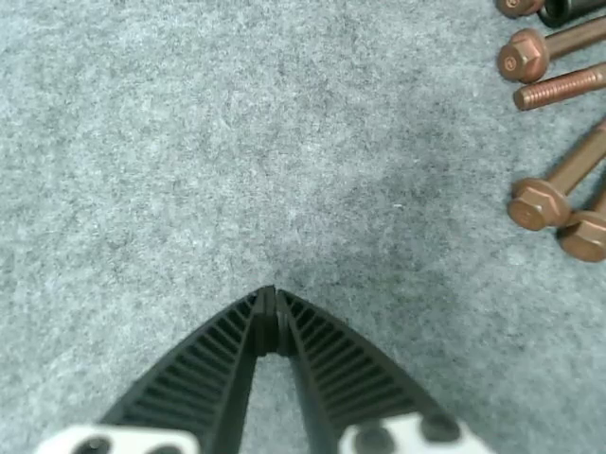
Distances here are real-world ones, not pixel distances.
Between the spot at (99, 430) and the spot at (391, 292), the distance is 11 cm.
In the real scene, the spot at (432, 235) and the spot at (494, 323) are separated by 4 cm, point to point.
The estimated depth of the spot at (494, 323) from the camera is 15 cm.
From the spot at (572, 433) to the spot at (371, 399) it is 10 cm.
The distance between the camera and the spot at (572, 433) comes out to 14 cm.
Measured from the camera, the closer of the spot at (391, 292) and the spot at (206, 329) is the spot at (206, 329).
